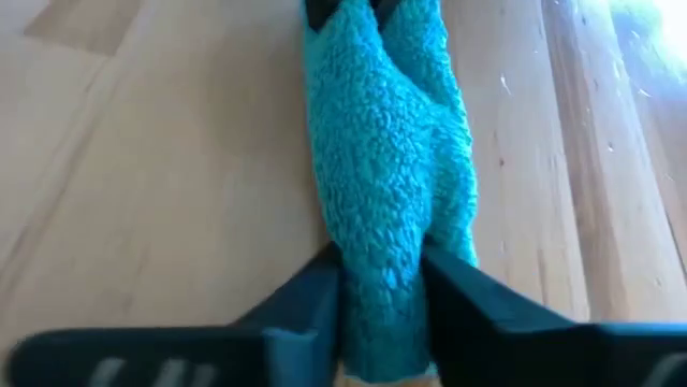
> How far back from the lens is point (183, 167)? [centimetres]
9.2 centimetres
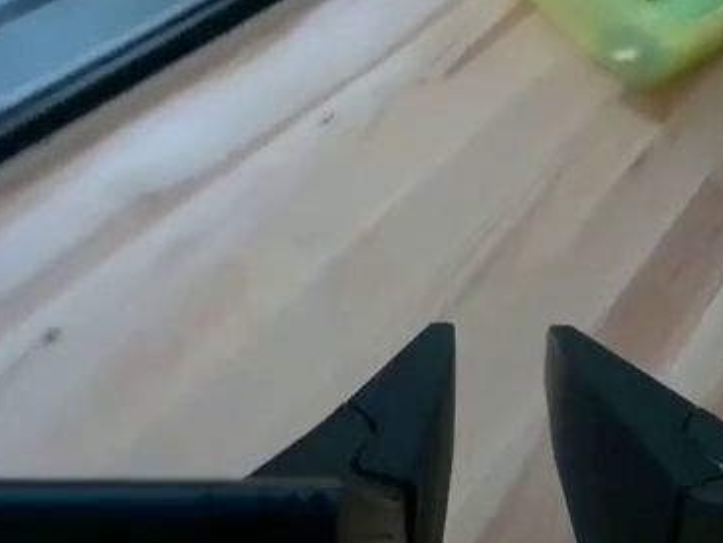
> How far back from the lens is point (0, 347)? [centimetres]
33.8 centimetres
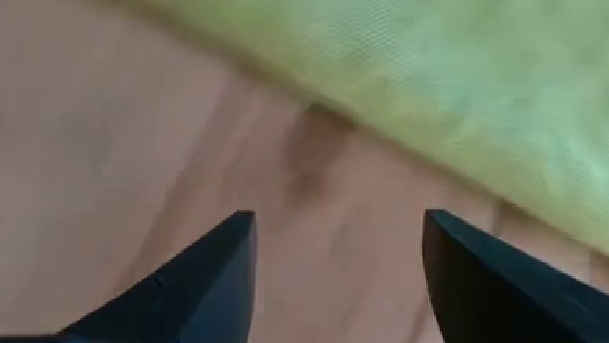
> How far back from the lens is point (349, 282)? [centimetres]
15.1 centimetres
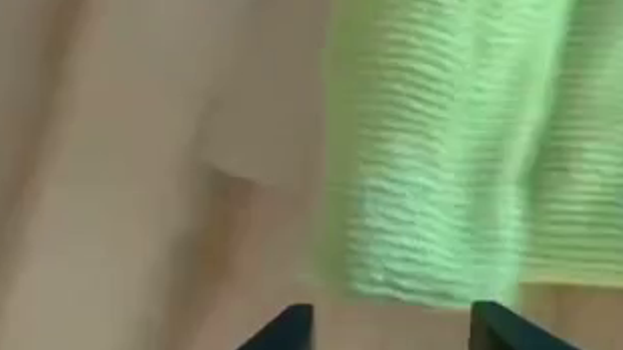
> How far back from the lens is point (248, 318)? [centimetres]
15.1 centimetres
